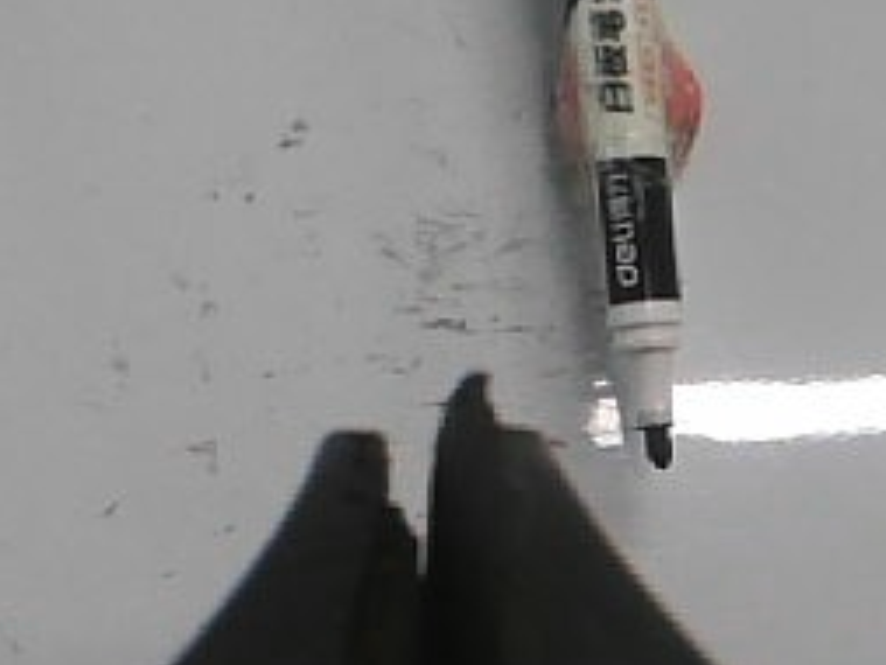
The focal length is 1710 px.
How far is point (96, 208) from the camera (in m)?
0.352
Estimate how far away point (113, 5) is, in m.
0.361
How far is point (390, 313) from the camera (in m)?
0.346
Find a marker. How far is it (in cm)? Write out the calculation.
Position in the image: (628, 96)
Edges: (562, 121), (698, 113)
Apparent span = sqrt((698 - 562)^2 + (121 - 113)^2) = 136 px
Actual span ≈ 2.8 cm
Distance from the camera = focal length * actual span / apparent span = 1710 * 2.8 / 136 = 35.2 cm
